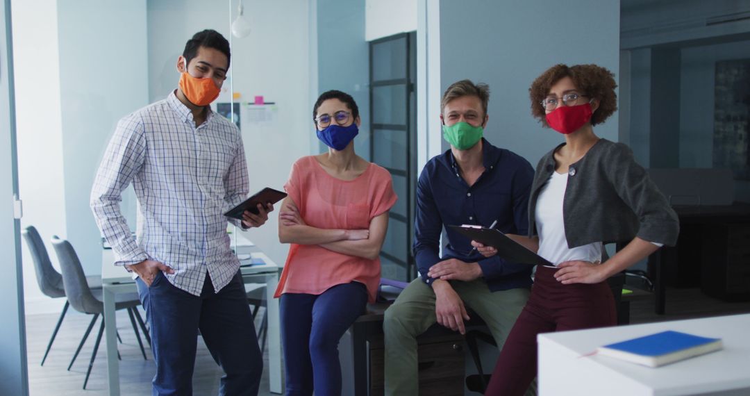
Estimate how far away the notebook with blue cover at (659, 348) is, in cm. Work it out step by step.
Edges: (597, 353), (722, 342)
True size ≈ 26.3 cm
Apparent size = √((722 − 597)² + (353 − 342)²) = 125 px
Focal length ≈ 710 px
Distance = focal length × true size ÷ apparent size = 710 × 26.3 ÷ 125 = 149.4 cm
